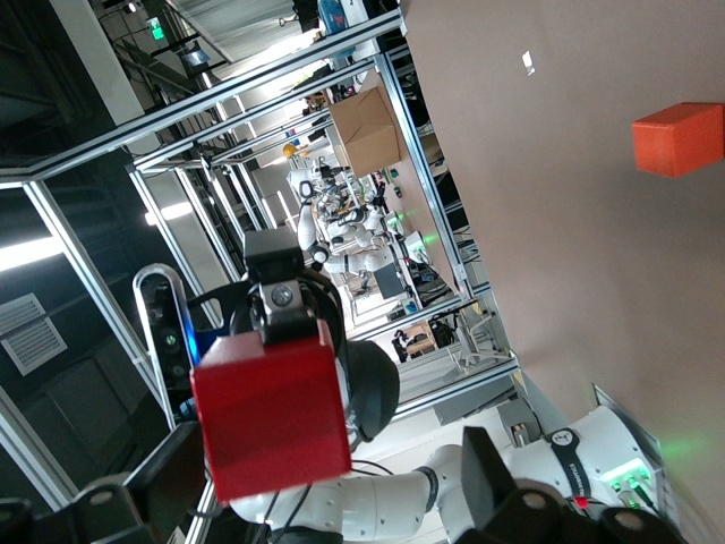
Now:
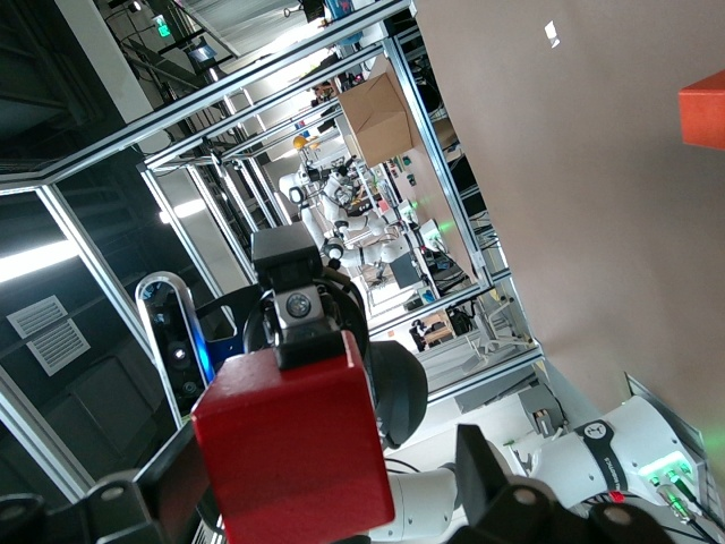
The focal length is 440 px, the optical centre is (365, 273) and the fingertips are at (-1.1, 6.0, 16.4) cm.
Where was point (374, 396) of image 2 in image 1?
[348, 388]
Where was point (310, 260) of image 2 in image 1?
[294, 258]
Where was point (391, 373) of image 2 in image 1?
[365, 370]
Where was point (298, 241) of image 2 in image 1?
[284, 242]
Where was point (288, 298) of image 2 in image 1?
[273, 289]
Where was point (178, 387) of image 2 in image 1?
[167, 370]
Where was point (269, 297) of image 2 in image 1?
[255, 292]
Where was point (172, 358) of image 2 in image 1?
[164, 344]
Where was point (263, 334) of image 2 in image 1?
[249, 322]
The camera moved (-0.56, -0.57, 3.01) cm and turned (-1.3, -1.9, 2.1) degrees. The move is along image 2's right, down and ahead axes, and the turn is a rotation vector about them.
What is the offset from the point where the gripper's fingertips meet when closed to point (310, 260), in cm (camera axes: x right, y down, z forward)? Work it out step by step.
In image 1: (294, 258)
Lens distortion: small
Without the rotation = (294, 258) rotated by (1.3, 1.9, -2.1) degrees = (308, 250)
Disparity in y = 250 − 260 = -10 px
Pixels from centre = 250 − 273 = -23 px
Depth = (focal length × move down − pixels from centre × move ahead) ÷ disparity = (440 × (-0.57) − (-23) × 3.01) ÷ (-10) = (-250.8 − (-69.23)) ÷ (-10) = -181.57 ÷ (-10) = 18.2 cm
Right of the camera = (x − centre x) × depth ÷ focal length = (310 − 365) × 18.2 ÷ 440 = -2.3 cm
Down from the camera = (y − centre y) × depth ÷ focal length = (260 − 273) × 18.2 ÷ 440 = -0.5 cm
Offset = (right, down, depth) − fingertips = (-2.3, -0.5, 18.2) − (-1.1, 6.0, 16.4) = (-1.2, -6.5, 1.8) cm
Would closing now pinch that exact spot? no
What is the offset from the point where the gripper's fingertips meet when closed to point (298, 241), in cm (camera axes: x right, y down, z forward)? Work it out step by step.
In image 1: (284, 242)
Lens distortion: small
Without the rotation = (284, 242) rotated by (1.3, 1.9, -2.1) degrees = (298, 235)
Disparity in y = 235 − 241 = -6 px, too small to triangulate
Estimated depth ≈ 19.1 cm
Right of the camera = (x − centre x) × depth ÷ focal length = (298 − 365) × 19.1 ÷ 440 = -2.9 cm
Down from the camera = (y − centre y) × depth ÷ focal length = (241 − 273) × 19.1 ÷ 440 = -1.4 cm
Offset = (right, down, depth) − fingertips = (-2.9, -1.4, 19.1) − (-1.1, 6.0, 16.4) = (-1.8, -7.4, 2.7) cm
Would closing now pinch that exact spot? no
